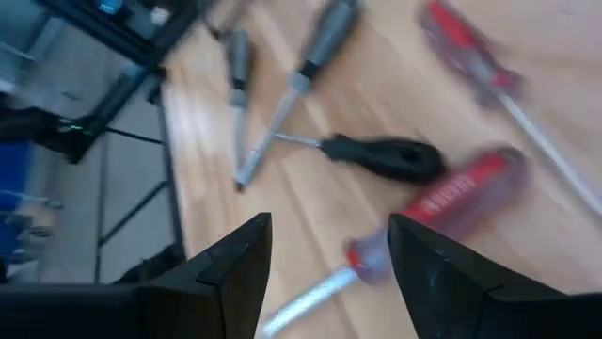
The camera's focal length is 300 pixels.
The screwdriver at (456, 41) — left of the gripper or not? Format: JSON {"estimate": false}
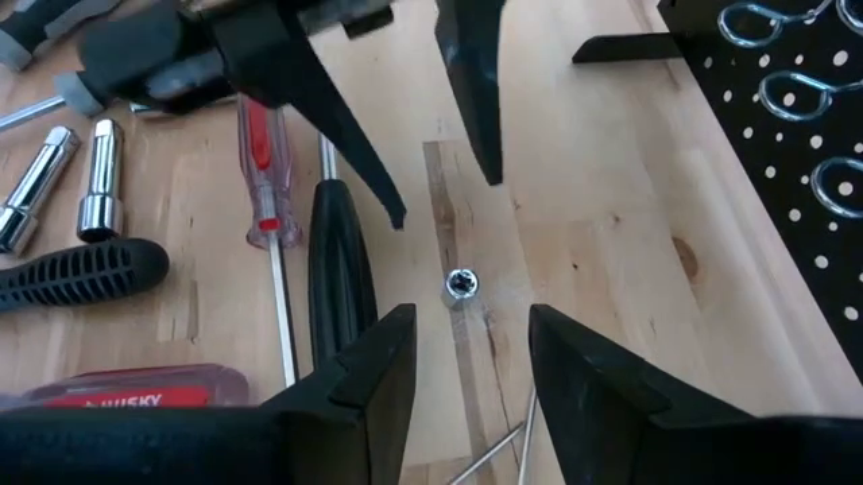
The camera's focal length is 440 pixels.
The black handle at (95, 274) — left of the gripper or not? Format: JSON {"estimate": true}
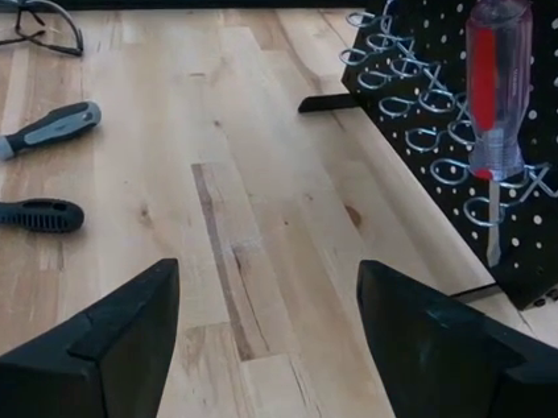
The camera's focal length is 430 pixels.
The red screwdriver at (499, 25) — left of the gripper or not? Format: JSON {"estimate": false}
